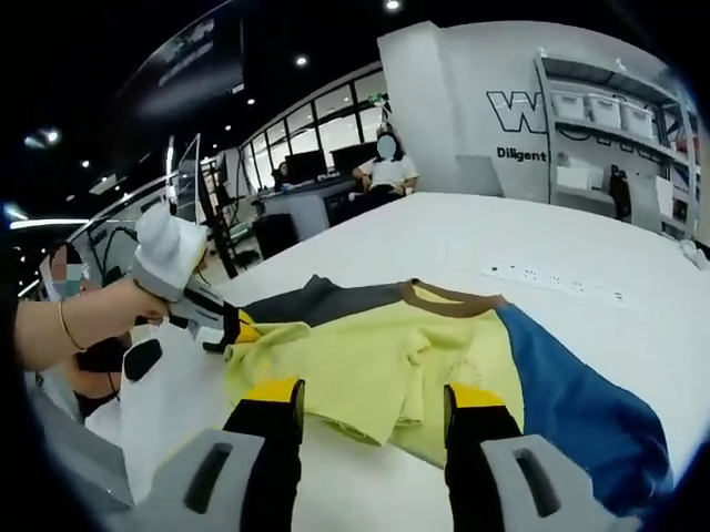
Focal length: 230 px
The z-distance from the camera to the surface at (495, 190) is 1.65 m.
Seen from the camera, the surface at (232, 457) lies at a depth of 0.04 m.
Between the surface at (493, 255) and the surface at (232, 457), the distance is 0.43 m.
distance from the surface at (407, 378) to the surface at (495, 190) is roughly 1.97 m
